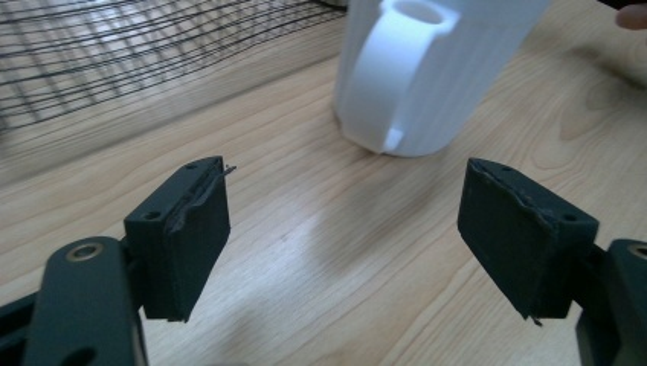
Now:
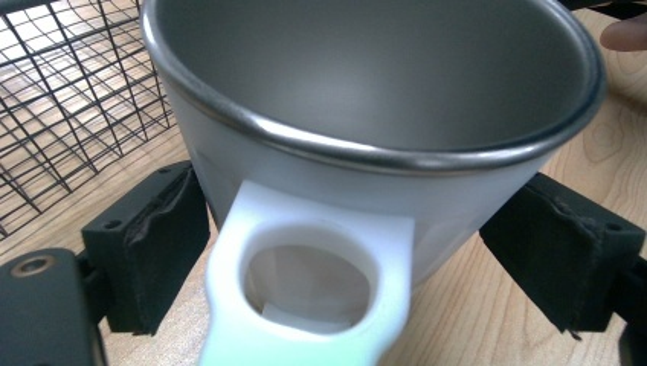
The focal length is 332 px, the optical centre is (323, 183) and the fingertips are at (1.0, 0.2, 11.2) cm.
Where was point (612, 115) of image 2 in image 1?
[616, 87]
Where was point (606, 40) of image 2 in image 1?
[620, 23]
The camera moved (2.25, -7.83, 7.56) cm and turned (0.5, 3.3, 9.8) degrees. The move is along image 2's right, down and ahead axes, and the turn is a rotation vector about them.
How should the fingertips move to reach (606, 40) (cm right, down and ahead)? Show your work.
In image 1: (620, 23)
Lens distortion: small
Without the rotation = (620, 23) rotated by (-0.5, -3.3, -9.8) degrees = (557, -11)
Disparity in y = -11 - 40 = -51 px
Pixels from centre = -11 - 183 = -194 px
Depth = (focal length * move down - pixels from centre * move ahead) / disparity = (332 * (-7.83) - (-194) * 7.56) / (-51) = (-2599.56 - (-1466.64)) / (-51) = -1132.92 / (-51) = 22.2 cm
Right of the camera: about 19.1 cm
Down from the camera: about -9.7 cm
From the fingertips = (right, down, depth) - fingertips = (19.1, -9.7, 22.2) - (1.0, 0.2, 11.2) = (18.1, -9.9, 11.0) cm
Would closing now pinch that exact spot? no
